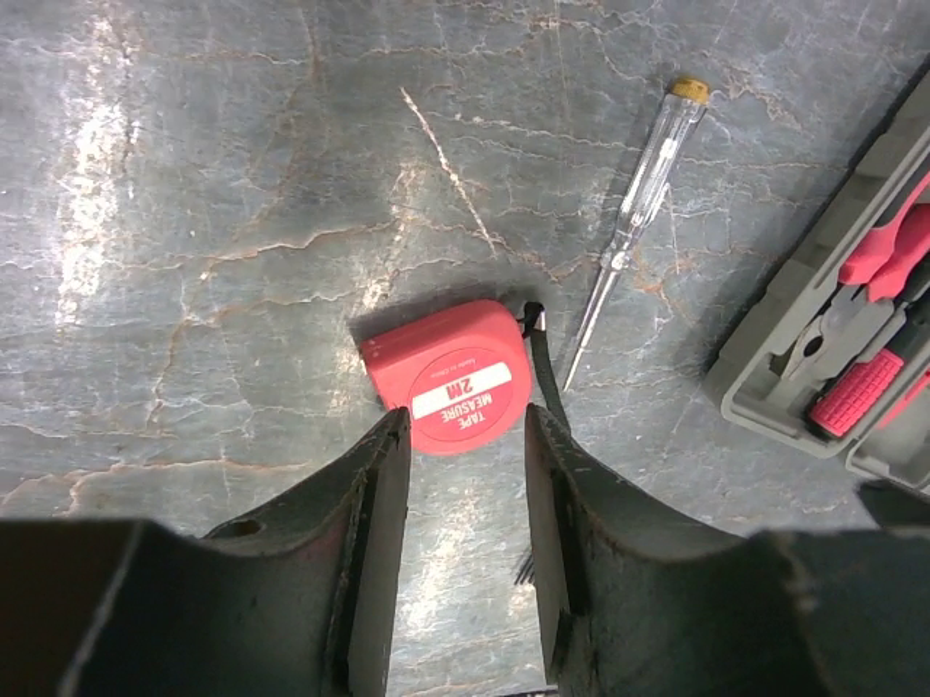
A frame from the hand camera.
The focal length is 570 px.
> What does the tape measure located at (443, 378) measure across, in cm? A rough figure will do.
Just about 6 centimeters.
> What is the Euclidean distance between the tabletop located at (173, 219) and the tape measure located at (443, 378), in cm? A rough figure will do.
Best guess: 10 centimeters.
